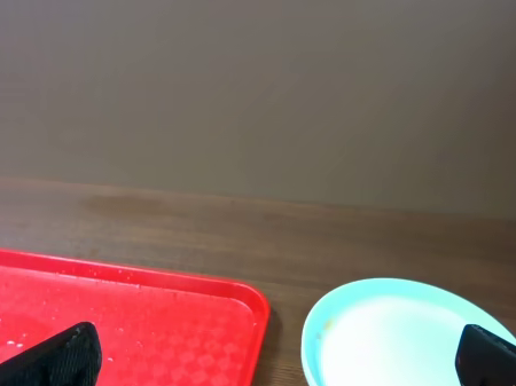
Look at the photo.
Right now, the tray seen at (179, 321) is 0.294 meters from the gripper tips.
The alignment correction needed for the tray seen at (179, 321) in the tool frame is 0.098 meters to the left and 0.182 meters down.
